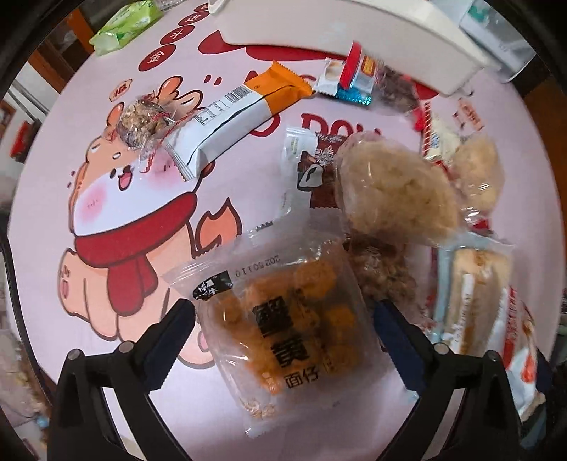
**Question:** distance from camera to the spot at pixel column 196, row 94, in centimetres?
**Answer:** 16.4 cm

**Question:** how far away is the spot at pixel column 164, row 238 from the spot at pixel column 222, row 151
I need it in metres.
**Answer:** 0.078 m

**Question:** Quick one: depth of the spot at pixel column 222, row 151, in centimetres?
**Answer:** 15.3 cm

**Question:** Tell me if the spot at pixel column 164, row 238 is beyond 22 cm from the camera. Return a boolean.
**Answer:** false

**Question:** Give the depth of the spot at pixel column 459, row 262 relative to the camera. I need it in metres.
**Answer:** 0.125 m

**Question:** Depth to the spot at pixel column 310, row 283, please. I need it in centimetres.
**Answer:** 10.4 cm

